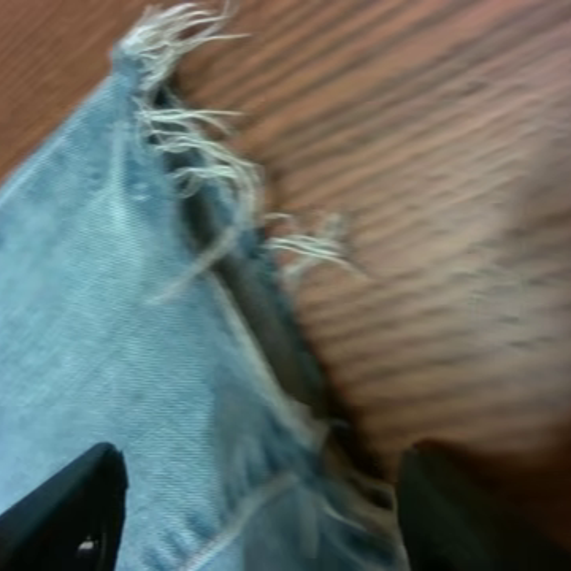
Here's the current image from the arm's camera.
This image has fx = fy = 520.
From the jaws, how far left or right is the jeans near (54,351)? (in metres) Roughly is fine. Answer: For the jeans: 0.06 metres to the left.
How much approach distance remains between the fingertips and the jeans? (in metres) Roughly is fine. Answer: It's 0.06 metres.
